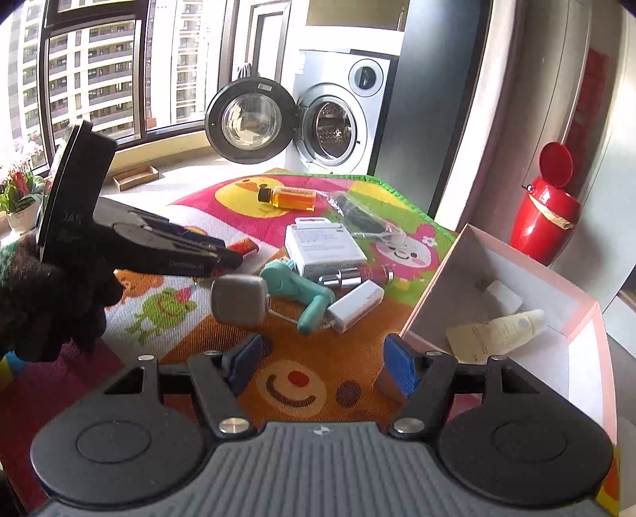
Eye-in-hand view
Prompt: Find the pale yellow tube. Give the pixel, then the depth in centimeters. Answer in JSON.
Response: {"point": [497, 330], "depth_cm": 25.0}

Prompt: Where in the image can you see a pink box? Answer in JSON.
Response: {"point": [517, 294]}

